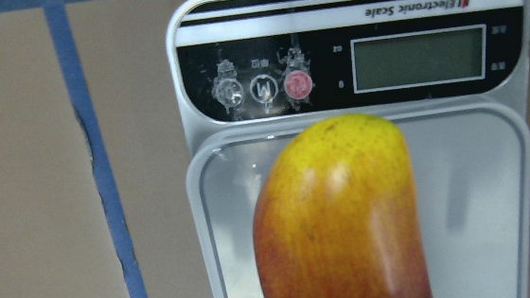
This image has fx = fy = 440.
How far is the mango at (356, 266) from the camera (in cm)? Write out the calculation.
True size ≈ 5.3 cm
Endpoints: (260, 282), (423, 256)
Apparent size = √((423 - 260)² + (282 - 256)²) = 165 px
Depth = focal length · true size / apparent size = 440 · 5.3 / 165 = 14.1 cm
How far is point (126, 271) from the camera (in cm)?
24.4
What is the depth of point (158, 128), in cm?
21.5
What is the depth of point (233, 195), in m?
0.198
